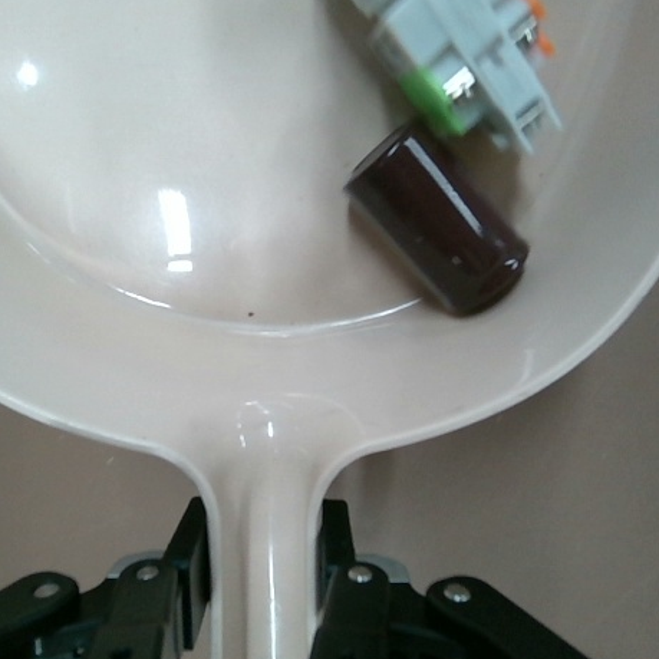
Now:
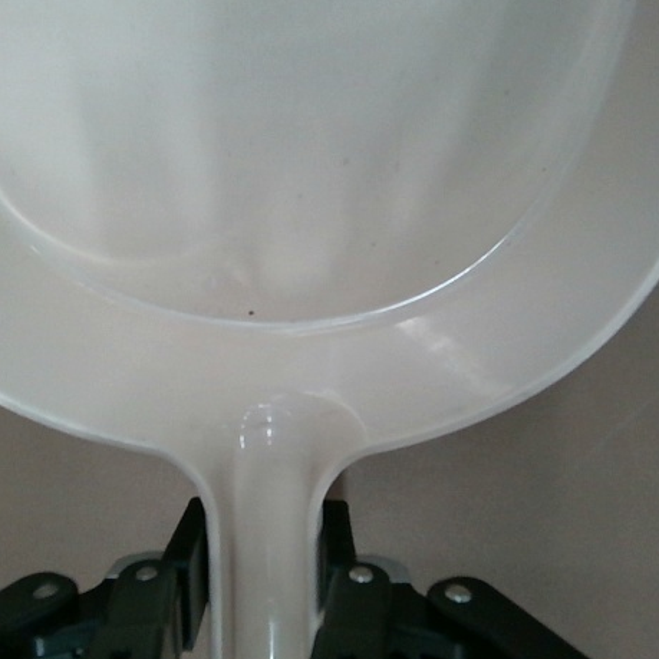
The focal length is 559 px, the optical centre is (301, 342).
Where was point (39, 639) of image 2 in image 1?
on the gripper
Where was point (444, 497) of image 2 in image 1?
[540, 584]
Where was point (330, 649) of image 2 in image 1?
on the gripper
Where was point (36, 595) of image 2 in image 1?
on the gripper
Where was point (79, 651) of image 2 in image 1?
on the gripper
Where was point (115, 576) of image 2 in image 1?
on the gripper
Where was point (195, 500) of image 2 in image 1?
on the gripper
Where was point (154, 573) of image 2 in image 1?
on the gripper
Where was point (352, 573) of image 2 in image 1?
on the gripper
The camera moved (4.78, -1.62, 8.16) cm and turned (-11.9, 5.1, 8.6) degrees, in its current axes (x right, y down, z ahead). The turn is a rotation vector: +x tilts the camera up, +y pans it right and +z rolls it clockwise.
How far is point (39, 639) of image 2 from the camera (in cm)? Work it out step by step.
Match in image 1: it moves with the camera, so can't triangulate
Depth ≈ 10.3 cm
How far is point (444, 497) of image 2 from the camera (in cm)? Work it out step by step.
Match in image 1: (540, 584)
Lens distortion: small
Without the rotation = (540, 584) rotated by (11.9, -5.1, -8.6) degrees = (494, 420)
Parallax in y = 420 - 497 = -77 px
Pixels from centre = 420 - 342 = 78 px
Depth = (focal length · move down - pixels from centre · move ahead) / parallax = (559 · (-1.62) - 78 · 8.16) / (-77) = (-905.58 - 636.48) / (-77) = -1542.06 / (-77) = 20.0 cm
